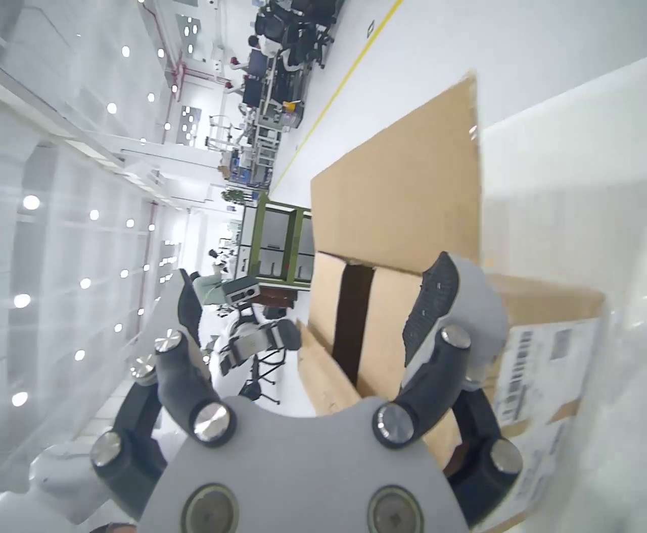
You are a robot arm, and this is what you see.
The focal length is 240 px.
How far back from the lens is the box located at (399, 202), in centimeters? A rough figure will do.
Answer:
The box located at (399, 202) is at a depth of 19 cm.
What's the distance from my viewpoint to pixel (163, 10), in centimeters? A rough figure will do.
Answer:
Pixel (163, 10) lies at roughly 473 cm from the camera.
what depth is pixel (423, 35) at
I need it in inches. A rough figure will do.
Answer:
From where the picture was taken, pixel (423, 35) is about 55 in away.
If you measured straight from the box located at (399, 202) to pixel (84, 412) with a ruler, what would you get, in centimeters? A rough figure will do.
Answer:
The box located at (399, 202) and pixel (84, 412) sit about 753 cm from each other.
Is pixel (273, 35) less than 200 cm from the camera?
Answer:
no
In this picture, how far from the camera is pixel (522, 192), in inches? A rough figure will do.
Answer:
The camera sees pixel (522, 192) at a depth of 10 in.
